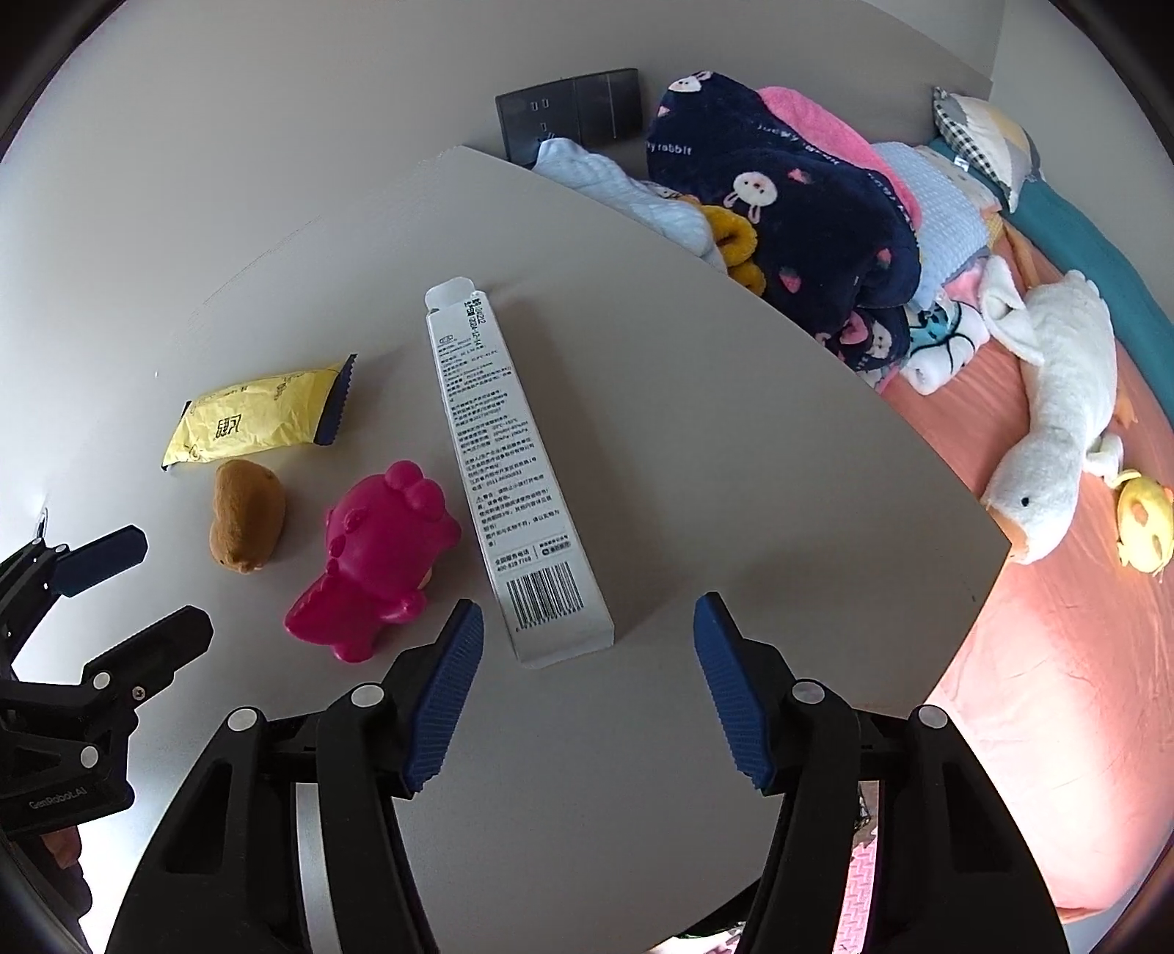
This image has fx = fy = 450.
<question>If a box is put right beside the brown plush toy at (245, 514) on its right-hand side in the picture, is it horizontally closer to the wall socket at (564, 111) than the brown plush toy at (245, 514) is?</question>
<answer>yes</answer>
<question>From the camera's perspective, is 'to the left of the wall socket at (564, 111)' a wrong description of where the brown plush toy at (245, 514) is?</question>
<answer>no</answer>
